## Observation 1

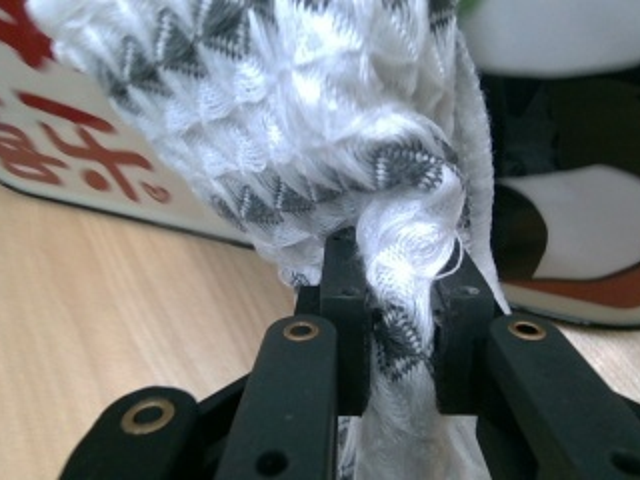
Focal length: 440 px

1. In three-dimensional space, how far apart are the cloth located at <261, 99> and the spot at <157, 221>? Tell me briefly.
About 5.1 inches apart.
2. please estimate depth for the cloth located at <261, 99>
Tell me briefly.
It's about 3.3 inches away.
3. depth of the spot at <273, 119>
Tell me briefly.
3.3 inches from the camera.
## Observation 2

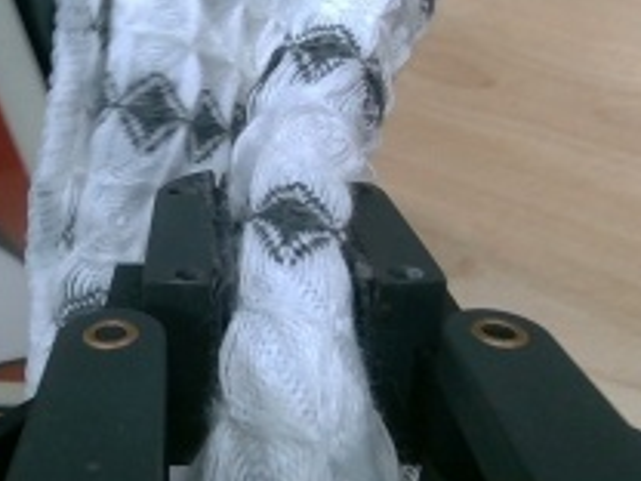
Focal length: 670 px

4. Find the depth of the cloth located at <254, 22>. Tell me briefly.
Maybe 3.9 inches.
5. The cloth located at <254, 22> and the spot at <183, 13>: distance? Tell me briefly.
~0.4 inches
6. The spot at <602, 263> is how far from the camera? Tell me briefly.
It's about 7.0 inches away.
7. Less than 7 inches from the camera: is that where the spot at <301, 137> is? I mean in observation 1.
yes
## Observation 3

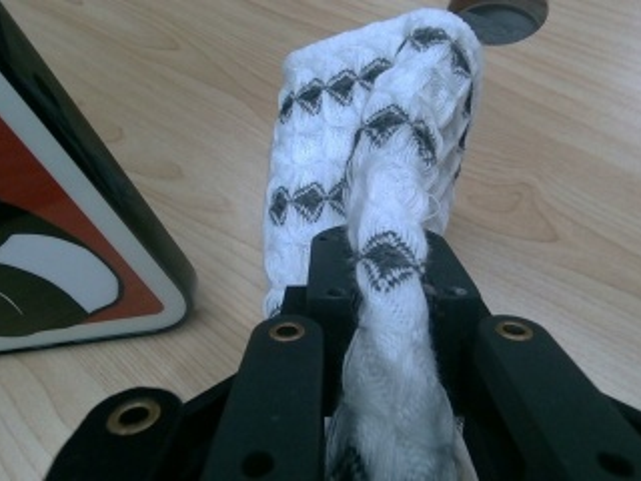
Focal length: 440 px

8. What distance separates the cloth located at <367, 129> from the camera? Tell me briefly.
Roughly 3.4 inches from the viewpoint.
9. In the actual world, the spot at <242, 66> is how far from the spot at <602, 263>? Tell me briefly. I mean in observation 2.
Best guess: 4.6 inches.
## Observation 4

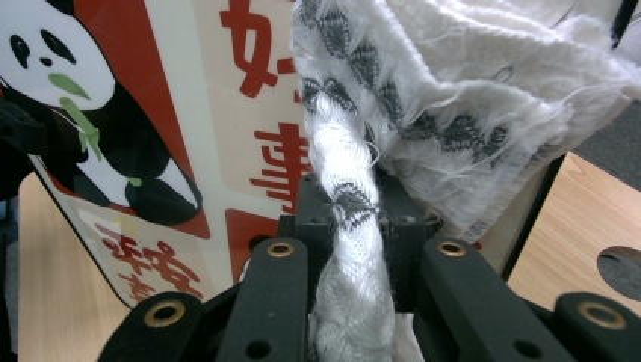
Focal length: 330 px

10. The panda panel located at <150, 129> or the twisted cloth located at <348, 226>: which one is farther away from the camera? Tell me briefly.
Looks like the panda panel.
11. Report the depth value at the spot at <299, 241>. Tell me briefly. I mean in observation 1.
4.0 inches or so.
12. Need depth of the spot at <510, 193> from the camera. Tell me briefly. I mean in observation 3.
Roughly 7.0 inches.
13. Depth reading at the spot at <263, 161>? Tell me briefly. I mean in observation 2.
Estimated at 3.4 inches.
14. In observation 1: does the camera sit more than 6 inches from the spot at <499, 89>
no
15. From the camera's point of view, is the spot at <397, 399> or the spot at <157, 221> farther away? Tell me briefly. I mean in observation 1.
The spot at <157, 221>, by depth.
